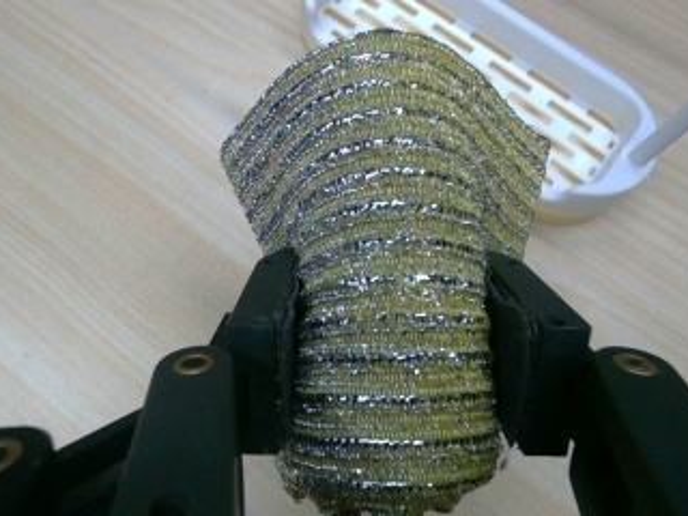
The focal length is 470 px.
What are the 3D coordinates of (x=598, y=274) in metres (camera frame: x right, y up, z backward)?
(0.105, -0.007, -0.192)

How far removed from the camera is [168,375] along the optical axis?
0.217 feet

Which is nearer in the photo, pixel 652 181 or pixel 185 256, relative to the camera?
pixel 185 256

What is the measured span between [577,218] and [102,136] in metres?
0.203

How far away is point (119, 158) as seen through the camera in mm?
197

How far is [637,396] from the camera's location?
61 millimetres

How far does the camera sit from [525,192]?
0.388 ft

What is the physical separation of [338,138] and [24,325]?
15.0 cm

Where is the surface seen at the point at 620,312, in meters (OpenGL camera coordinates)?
(0.111, -0.022, -0.187)

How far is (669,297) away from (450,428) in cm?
16.5

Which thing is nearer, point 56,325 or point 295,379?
point 295,379

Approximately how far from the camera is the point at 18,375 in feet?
0.547

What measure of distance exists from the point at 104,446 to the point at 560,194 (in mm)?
174

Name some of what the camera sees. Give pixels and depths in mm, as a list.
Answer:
- sparkly scrubbing sponge (390, 248): 82 mm

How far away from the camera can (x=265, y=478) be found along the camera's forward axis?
160 millimetres

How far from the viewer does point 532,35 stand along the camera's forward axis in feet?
0.671

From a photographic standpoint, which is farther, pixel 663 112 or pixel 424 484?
pixel 663 112

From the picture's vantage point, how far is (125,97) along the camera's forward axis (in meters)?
0.207
